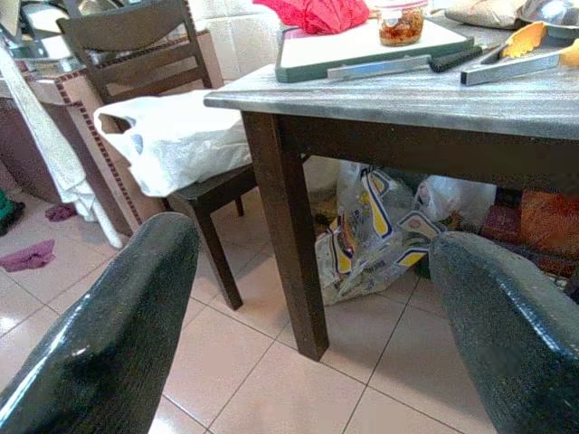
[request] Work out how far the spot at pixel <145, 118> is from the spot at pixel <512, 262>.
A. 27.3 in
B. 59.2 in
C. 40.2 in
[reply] C
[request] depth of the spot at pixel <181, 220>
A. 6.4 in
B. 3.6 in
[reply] B
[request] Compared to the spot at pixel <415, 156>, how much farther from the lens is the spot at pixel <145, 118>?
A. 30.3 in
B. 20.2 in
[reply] B
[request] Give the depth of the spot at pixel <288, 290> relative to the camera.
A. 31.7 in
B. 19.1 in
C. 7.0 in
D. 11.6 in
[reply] A
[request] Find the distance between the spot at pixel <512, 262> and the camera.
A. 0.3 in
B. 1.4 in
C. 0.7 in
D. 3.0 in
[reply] D
